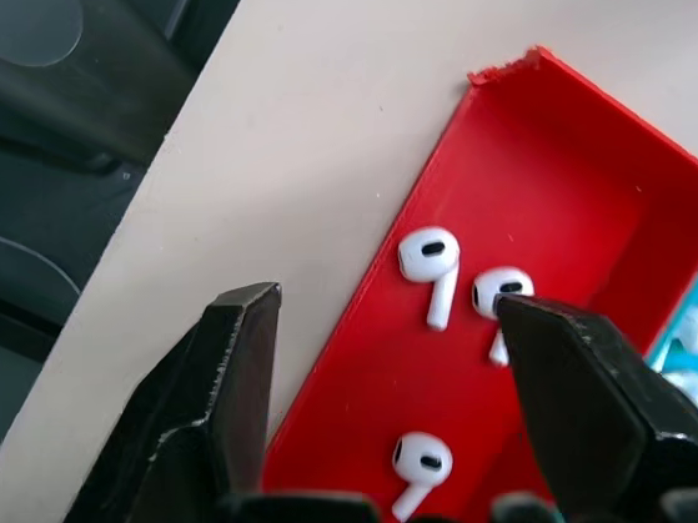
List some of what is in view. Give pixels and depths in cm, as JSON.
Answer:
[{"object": "red tray", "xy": [562, 161], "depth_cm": 14.8}]

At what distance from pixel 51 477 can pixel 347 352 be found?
0.095m

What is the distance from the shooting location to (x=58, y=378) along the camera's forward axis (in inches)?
5.59

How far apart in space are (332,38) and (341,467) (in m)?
0.128

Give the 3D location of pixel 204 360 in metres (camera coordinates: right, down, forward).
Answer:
(-0.020, 0.014, 0.068)

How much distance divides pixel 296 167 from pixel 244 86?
0.027 metres

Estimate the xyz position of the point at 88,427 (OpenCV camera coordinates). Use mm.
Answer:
(-77, 49, 144)

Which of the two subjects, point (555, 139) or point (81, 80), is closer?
point (555, 139)

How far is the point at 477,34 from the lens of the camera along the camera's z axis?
5.64 inches

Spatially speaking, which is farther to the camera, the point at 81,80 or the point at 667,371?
the point at 81,80

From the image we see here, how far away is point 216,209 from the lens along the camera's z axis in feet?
0.465

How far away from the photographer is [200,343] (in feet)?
0.231

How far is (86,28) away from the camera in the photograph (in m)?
0.265

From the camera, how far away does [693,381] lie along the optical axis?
15.6cm

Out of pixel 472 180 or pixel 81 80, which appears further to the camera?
pixel 81 80

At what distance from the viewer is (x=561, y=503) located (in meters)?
0.073

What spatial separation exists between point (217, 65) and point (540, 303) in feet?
0.350

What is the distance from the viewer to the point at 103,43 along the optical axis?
272 millimetres
